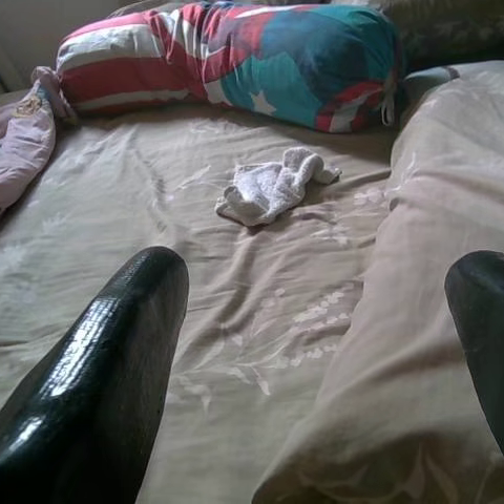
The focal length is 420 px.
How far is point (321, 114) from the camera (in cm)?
70.3
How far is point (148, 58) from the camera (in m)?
0.893
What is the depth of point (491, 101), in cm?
53.0
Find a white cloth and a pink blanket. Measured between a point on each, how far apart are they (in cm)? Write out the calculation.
White cloth: at (265, 189), depth ≈ 63.3 cm
Pink blanket: at (24, 135), depth ≈ 86.3 cm
Offset in the image plane ≈ 53.0 cm
Depth offset = 86.3 - 63.3 = 23.0 cm
Distance = √(offset in the image plane² + depth offset²) = √(53.0² + 23.0²) = 57.8 cm
